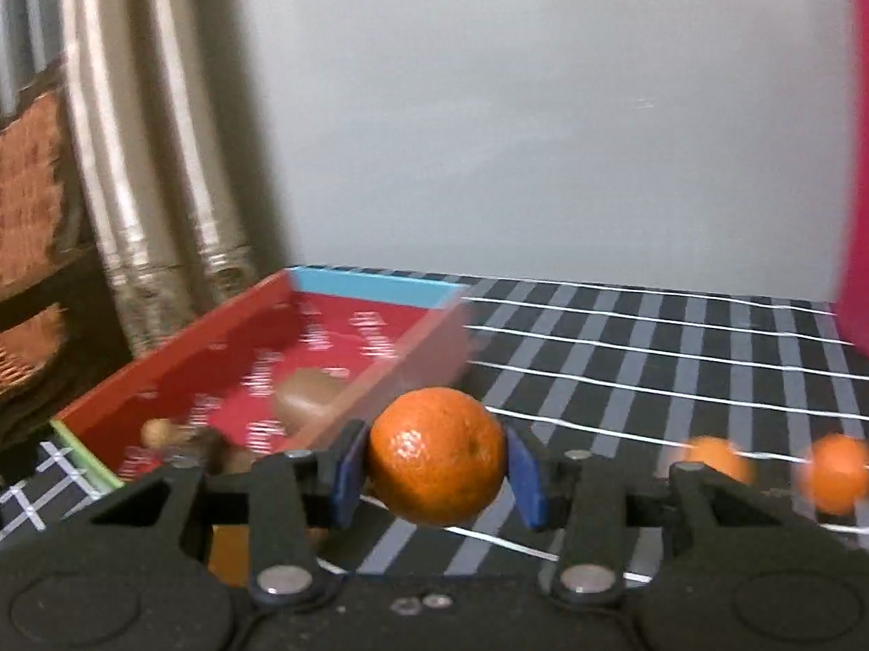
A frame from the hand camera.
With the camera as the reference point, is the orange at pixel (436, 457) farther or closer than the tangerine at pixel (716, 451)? closer
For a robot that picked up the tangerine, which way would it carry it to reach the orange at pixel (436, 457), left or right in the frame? left
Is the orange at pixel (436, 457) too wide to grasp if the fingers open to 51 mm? No
